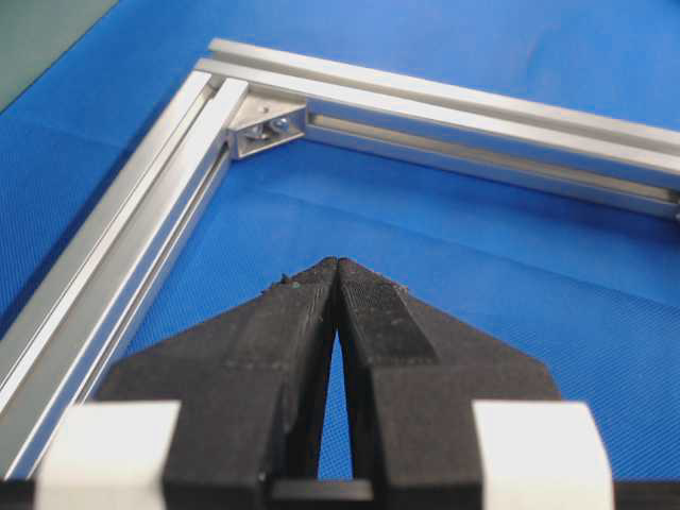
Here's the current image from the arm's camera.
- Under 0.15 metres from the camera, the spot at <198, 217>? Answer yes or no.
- No.
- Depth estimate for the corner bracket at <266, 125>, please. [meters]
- About 0.320 metres.
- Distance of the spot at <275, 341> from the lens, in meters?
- About 0.087 metres.
